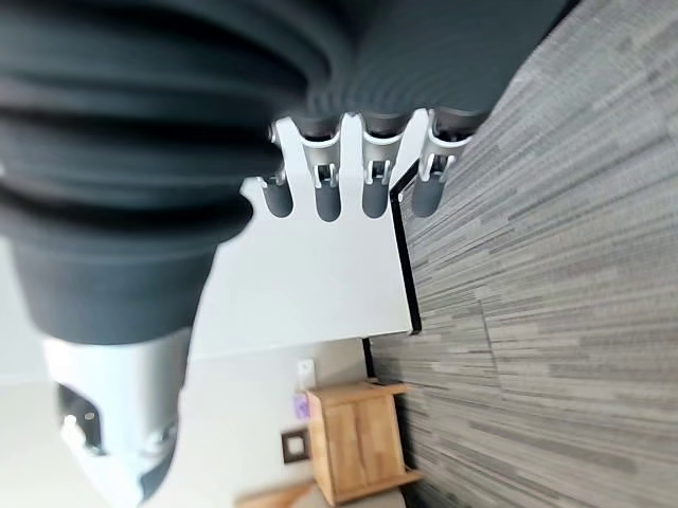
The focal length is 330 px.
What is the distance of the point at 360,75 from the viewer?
2.68 inches

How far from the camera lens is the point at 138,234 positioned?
2.43 inches

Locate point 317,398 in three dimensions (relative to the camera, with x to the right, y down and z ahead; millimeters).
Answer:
(-27, 513, 1359)

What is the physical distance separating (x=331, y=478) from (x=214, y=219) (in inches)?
56.38

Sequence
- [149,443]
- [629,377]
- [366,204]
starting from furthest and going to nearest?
1. [629,377]
2. [366,204]
3. [149,443]

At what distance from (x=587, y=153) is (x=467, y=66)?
75.6cm

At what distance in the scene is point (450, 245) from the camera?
1.05 metres

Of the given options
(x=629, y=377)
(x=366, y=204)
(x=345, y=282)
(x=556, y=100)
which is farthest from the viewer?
(x=345, y=282)

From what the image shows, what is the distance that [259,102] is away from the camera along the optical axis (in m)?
0.06

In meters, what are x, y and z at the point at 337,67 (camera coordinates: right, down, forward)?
(0.003, -0.039, 0.064)

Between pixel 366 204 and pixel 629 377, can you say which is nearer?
pixel 366 204

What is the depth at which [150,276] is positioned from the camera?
0.07 m

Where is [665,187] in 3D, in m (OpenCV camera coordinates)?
(0.538, -0.134, 0.518)

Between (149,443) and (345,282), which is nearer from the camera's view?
(149,443)

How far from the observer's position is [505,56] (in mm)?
71

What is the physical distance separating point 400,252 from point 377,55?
4.164ft

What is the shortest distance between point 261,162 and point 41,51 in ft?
0.12

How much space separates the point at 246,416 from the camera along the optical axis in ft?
5.19

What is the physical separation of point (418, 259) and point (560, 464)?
709mm

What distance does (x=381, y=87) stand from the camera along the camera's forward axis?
0.07 metres

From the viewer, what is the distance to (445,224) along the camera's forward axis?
3.517 ft

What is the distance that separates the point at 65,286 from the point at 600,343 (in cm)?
82.9

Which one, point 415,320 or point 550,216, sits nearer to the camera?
point 550,216
